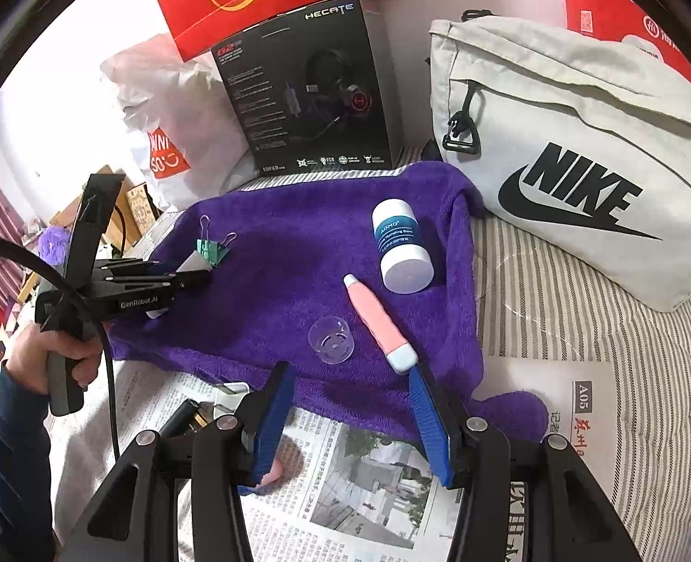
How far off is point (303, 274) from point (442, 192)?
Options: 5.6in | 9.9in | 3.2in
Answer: 5.6in
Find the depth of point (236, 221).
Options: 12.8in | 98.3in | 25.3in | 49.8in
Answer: 12.8in
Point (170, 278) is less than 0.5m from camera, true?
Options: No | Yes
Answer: Yes
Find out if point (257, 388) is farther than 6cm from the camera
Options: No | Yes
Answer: Yes
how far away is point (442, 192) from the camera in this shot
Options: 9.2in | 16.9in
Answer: 9.2in
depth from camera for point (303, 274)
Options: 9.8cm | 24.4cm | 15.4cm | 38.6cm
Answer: 24.4cm
